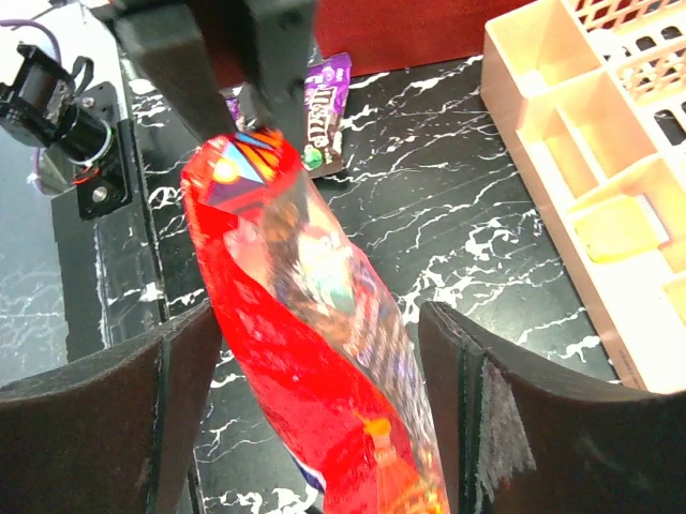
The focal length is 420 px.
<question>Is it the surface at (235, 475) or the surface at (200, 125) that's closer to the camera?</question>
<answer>It's the surface at (200, 125).</answer>
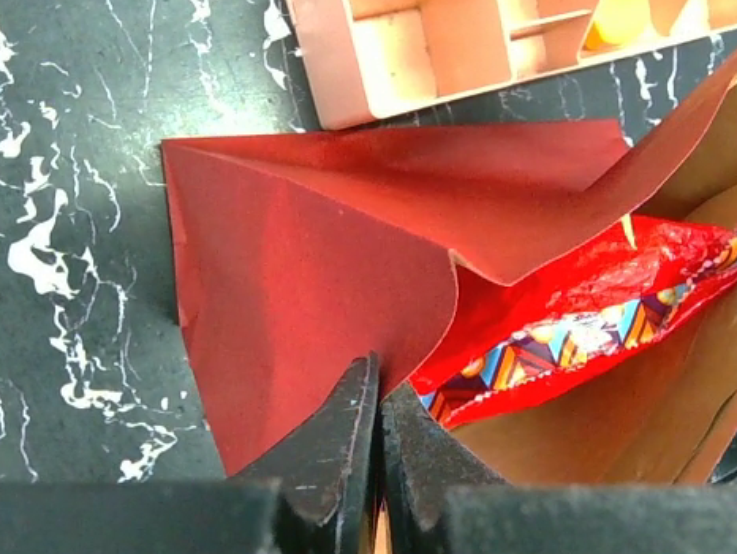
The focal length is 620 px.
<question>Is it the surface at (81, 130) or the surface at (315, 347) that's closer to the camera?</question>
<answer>It's the surface at (315, 347).</answer>
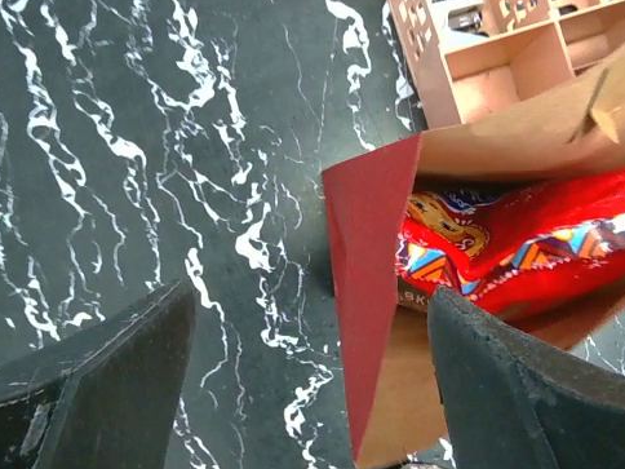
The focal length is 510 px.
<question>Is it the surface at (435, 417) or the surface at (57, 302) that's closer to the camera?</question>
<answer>It's the surface at (435, 417).</answer>
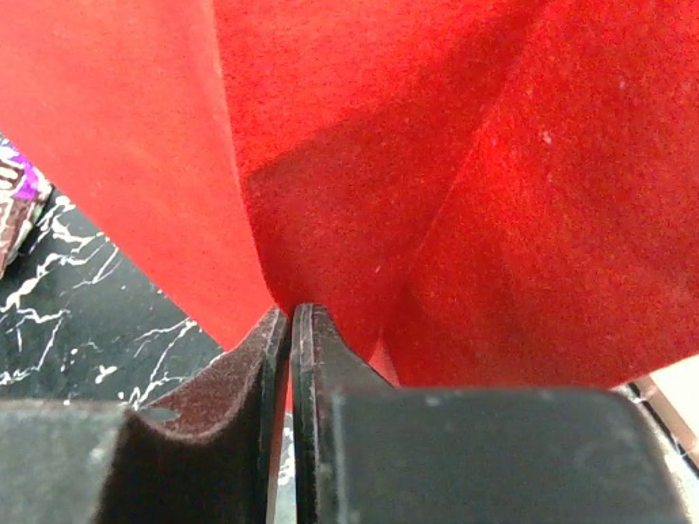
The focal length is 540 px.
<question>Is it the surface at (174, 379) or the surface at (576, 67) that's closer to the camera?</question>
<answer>It's the surface at (576, 67).</answer>
